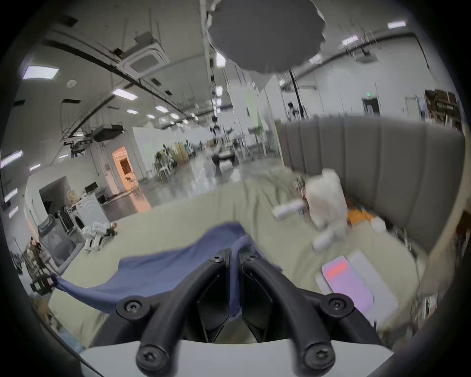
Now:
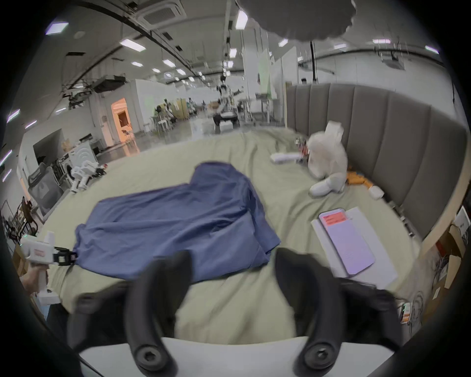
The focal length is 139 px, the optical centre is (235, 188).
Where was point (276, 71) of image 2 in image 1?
[262, 103]
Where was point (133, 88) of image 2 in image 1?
[131, 136]
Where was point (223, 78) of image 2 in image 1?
[214, 118]
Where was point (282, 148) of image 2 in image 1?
[282, 196]
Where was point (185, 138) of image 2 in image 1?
[189, 182]
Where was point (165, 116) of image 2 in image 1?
[166, 162]
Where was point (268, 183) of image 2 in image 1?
[273, 244]
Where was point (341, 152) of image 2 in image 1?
[339, 199]
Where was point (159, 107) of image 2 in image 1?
[158, 153]
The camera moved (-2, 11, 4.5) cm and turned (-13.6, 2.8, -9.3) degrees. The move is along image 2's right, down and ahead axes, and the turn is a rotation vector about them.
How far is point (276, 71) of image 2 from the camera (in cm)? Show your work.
Same point in image 1: (262, 103)
Lens distortion: too large to triangulate
Depth by eye ≈ 268.2 cm
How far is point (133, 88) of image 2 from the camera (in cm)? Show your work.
Same point in image 1: (131, 136)
Lens distortion: too large to triangulate
Depth by eye ≈ 446.0 cm
